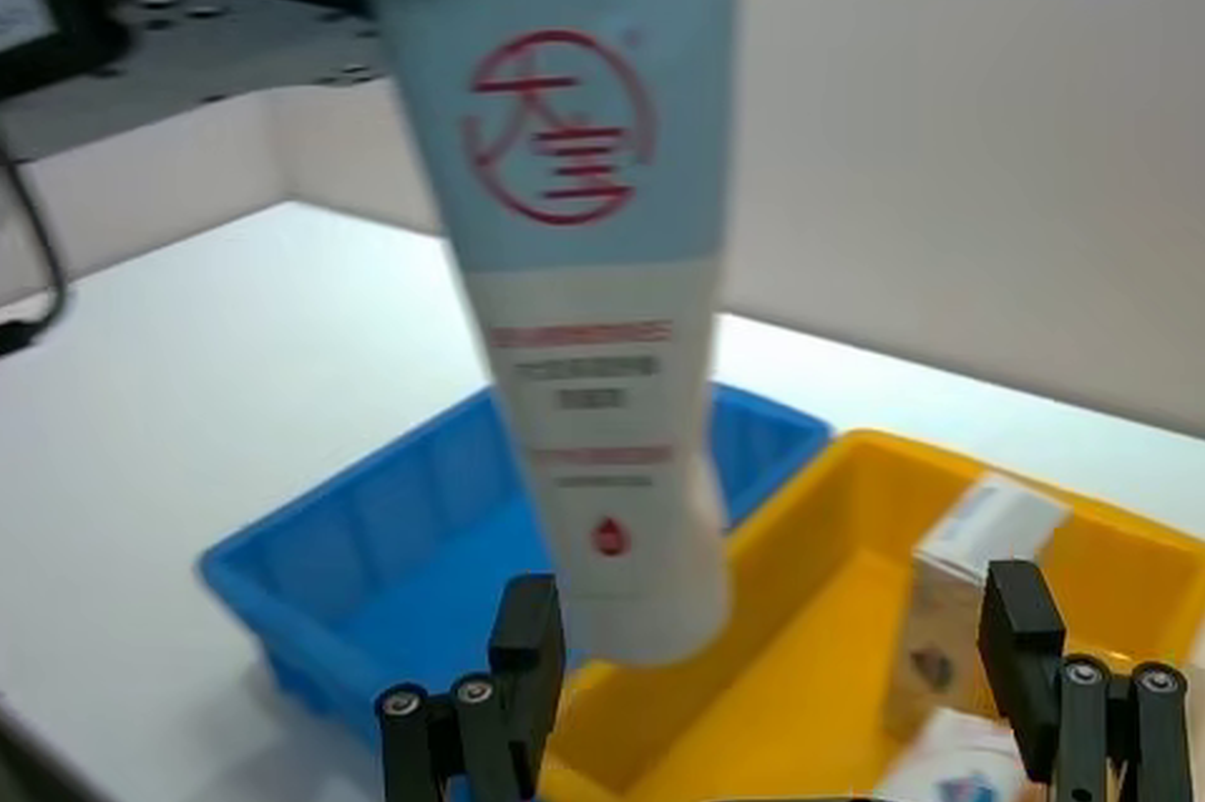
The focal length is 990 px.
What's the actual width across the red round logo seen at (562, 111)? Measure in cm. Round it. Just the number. 4
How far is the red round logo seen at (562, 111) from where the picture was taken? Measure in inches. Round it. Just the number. 7
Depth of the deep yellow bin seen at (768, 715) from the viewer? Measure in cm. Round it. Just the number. 42
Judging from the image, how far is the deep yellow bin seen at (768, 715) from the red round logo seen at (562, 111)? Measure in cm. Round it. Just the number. 30
